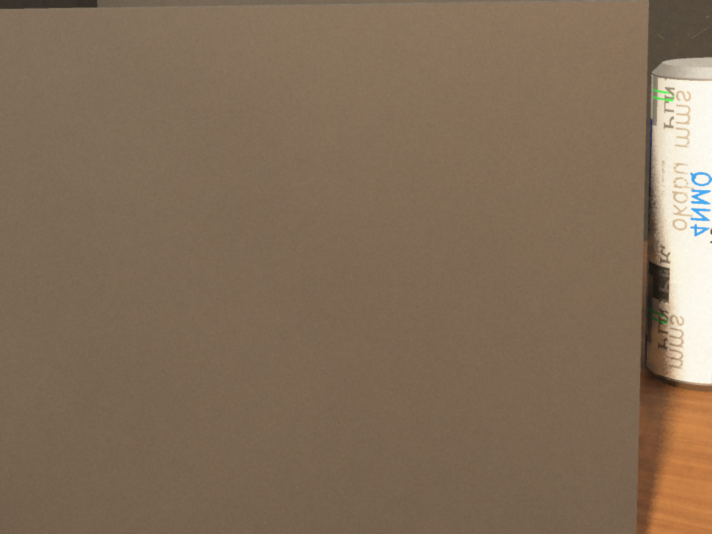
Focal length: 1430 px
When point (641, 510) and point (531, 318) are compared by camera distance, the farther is point (641, 510).
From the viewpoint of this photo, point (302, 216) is 0.402m away.
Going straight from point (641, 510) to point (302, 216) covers 0.162m.
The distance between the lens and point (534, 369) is 0.402m.
